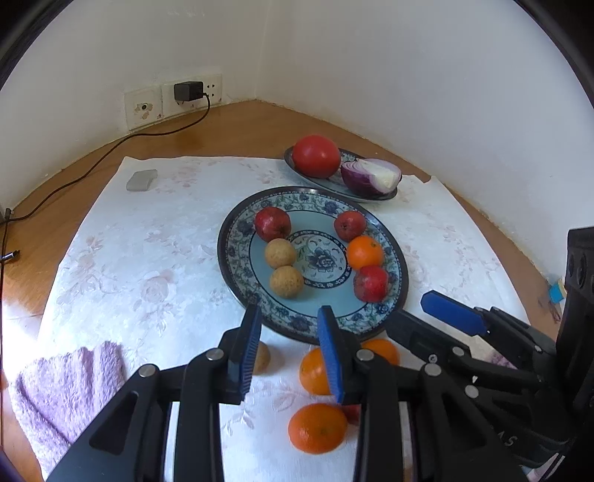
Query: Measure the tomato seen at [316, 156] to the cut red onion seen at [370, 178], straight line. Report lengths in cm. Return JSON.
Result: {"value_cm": 7.3}
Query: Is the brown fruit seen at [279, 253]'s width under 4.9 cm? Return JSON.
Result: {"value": true}
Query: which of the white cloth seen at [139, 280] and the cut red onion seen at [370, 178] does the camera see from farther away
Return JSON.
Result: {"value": "cut red onion"}
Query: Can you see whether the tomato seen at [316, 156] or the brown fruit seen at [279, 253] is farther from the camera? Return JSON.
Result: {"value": "tomato"}
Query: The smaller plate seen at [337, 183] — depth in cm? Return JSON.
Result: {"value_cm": 30.0}
